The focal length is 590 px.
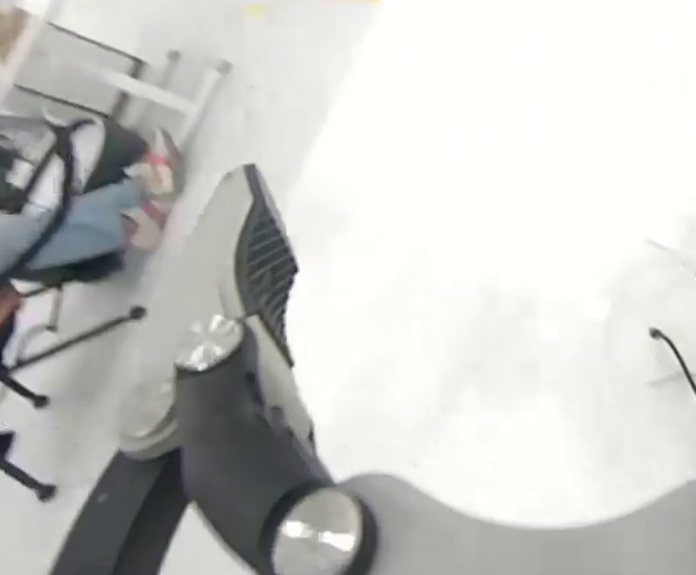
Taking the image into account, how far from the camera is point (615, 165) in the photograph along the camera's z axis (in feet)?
1.007

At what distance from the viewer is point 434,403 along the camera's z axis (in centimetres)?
39.0

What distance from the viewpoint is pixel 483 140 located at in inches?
15.68

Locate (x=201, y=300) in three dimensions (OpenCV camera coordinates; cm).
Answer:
(-1.9, 0.0, 10.1)

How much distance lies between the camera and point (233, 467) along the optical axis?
81 millimetres

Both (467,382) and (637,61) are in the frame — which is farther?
(467,382)

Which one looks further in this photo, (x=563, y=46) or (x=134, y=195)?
(x=134, y=195)

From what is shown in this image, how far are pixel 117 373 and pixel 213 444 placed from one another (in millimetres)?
2705

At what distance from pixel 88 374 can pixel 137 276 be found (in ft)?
1.291

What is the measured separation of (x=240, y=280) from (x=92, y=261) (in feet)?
9.232

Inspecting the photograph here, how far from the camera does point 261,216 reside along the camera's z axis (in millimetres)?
112

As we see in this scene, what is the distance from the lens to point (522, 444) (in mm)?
330

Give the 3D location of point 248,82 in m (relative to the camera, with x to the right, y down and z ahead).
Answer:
(-0.397, -0.833, 2.492)

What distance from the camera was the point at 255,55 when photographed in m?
2.501

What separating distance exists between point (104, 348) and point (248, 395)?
2.870 meters

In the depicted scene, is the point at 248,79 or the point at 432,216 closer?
the point at 432,216

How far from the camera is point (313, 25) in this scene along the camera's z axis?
2174mm

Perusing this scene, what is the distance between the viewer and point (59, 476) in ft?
9.112

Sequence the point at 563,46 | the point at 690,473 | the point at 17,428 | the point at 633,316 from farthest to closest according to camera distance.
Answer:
the point at 17,428
the point at 563,46
the point at 633,316
the point at 690,473

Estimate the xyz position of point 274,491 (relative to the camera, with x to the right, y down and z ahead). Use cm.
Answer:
(-0.6, 2.1, 7.7)

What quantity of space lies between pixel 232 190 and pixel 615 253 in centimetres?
24.4

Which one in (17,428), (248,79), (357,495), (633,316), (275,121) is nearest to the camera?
(357,495)

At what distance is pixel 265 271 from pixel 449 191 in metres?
0.323
